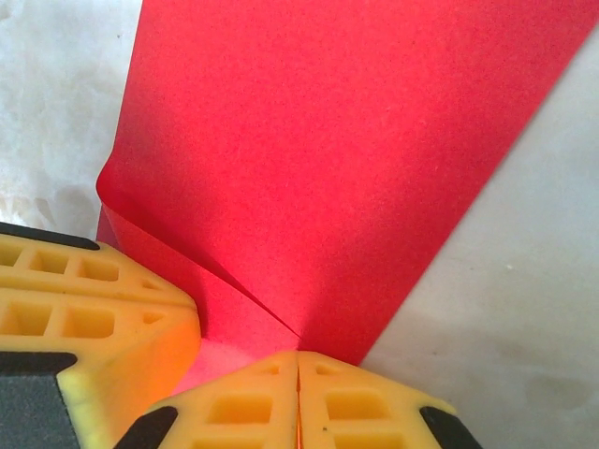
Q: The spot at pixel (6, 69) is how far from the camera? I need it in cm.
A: 13.5cm
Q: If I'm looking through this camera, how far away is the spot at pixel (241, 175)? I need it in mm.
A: 90mm
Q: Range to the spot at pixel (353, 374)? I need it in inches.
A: 3.0in
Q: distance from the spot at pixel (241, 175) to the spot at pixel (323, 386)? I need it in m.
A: 0.051m
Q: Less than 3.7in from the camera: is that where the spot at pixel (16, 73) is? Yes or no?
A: no
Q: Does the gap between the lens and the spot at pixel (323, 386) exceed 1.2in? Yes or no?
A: yes
